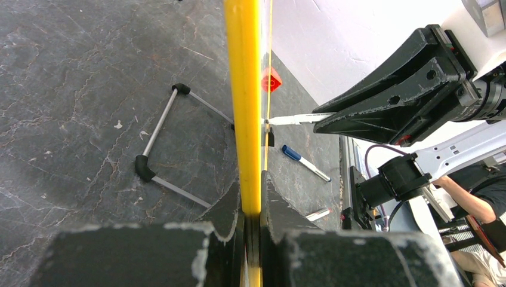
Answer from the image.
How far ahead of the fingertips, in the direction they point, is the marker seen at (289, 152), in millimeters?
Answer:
Around 202 millimetres
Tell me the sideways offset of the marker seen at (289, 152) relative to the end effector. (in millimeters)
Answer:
Right: 59 millimetres
